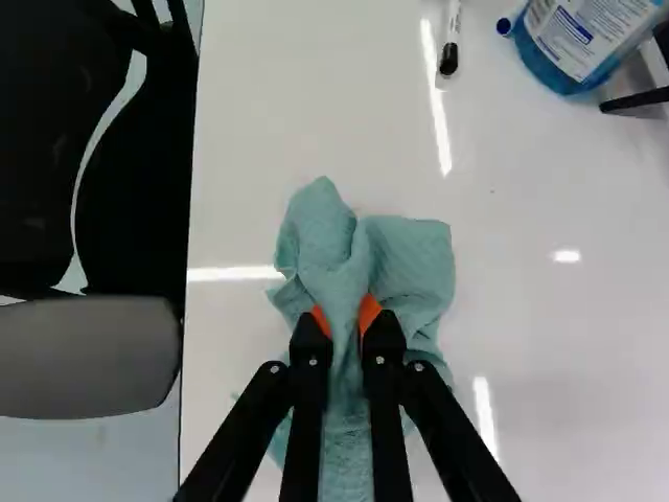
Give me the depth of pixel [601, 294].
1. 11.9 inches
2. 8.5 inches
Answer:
2
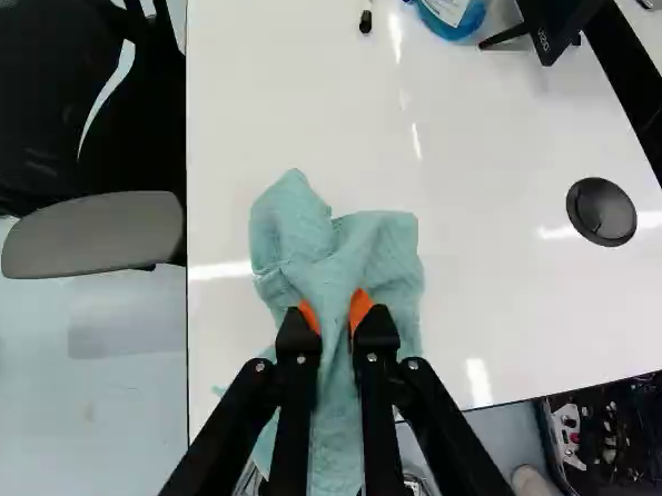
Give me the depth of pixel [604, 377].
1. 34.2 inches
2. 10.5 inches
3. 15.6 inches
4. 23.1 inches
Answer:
2
